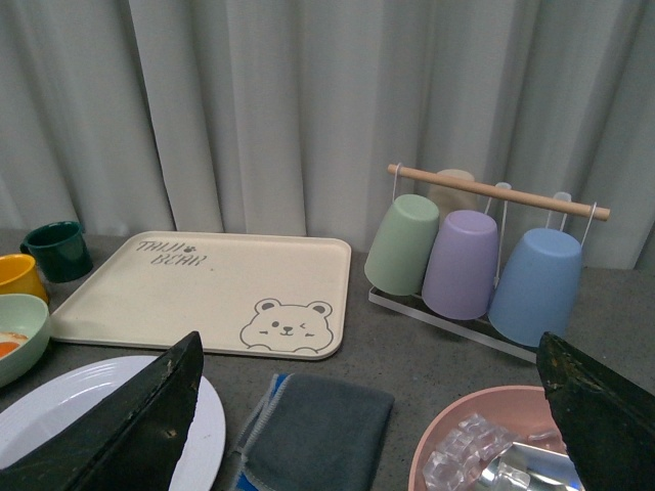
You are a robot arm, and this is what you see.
**Question:** For the surface at [76, 279] and the pink bowl seen at [450, 410], which is farther from the camera?
A. the surface at [76, 279] B. the pink bowl seen at [450, 410]
**Answer:** A.

**Question:** In the actual world, the pink bowl seen at [450, 410] is how far from the surface at [68, 47]?
A. 0.652 meters B. 0.348 meters C. 1.223 meters D. 2.294 meters
**Answer:** A.

**Question:** camera to the surface at [175, 401] distance pls
A. 0.083 meters B. 0.055 meters C. 0.126 meters
**Answer:** A.

**Question:** Can you tell how far the surface at [227, 354] is from the camera?
A. 1.109 meters B. 0.727 meters C. 0.477 meters D. 0.312 meters
**Answer:** C.

**Question:** From this vantage point, how far off is the surface at [466, 304]?
A. 0.277 meters B. 0.175 meters C. 0.437 meters D. 0.111 meters
**Answer:** C.

**Question:** what is distance of the surface at [299, 451] to the camera
A. 0.358 meters B. 0.759 meters
**Answer:** A.

**Question:** Quick one: the surface at [244, 228] nearer the lens than the surface at [68, 47]?
A. Yes B. No
**Answer:** B.

**Question:** What's the as-the-crow-flies distance from the surface at [175, 401] to the surface at [227, 354]?
A. 0.141 meters B. 0.241 meters C. 0.082 meters D. 0.413 meters
**Answer:** D.

